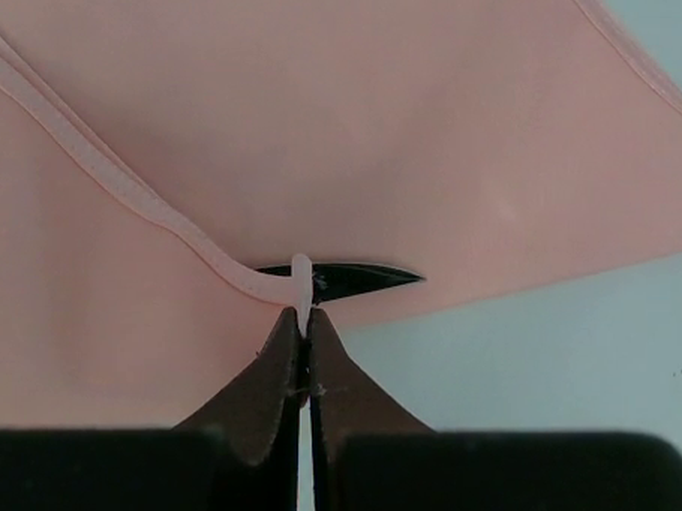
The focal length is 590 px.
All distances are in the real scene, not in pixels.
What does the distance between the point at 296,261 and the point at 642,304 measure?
6.80 inches

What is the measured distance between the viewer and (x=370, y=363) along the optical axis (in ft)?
0.774

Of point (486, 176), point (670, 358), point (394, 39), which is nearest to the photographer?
point (394, 39)

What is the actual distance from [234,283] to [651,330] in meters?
0.204

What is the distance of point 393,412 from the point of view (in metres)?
0.085

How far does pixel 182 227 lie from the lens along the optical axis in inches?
7.84

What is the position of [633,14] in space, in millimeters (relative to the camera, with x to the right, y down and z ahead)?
(129, -107, 259)

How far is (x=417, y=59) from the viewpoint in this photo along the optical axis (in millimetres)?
225

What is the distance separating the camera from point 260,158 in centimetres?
20.8

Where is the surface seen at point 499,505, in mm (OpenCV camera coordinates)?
(8, 13, 32)

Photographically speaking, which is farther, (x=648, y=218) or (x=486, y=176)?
(x=648, y=218)

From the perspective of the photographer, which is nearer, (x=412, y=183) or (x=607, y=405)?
(x=412, y=183)

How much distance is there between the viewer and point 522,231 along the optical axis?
0.826 ft

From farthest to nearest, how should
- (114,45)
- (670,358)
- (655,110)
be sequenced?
1. (670,358)
2. (655,110)
3. (114,45)

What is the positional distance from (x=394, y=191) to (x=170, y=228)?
0.087 metres

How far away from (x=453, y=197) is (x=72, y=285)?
0.146 m

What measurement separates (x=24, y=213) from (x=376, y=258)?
126 millimetres

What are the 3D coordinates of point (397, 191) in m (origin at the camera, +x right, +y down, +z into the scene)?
(0.022, -0.025, 0.229)

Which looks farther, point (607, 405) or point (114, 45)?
point (607, 405)

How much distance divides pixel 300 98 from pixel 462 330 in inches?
4.58

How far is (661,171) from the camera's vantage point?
275 mm

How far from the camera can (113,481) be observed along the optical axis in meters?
0.031

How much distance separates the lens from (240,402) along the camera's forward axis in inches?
3.37
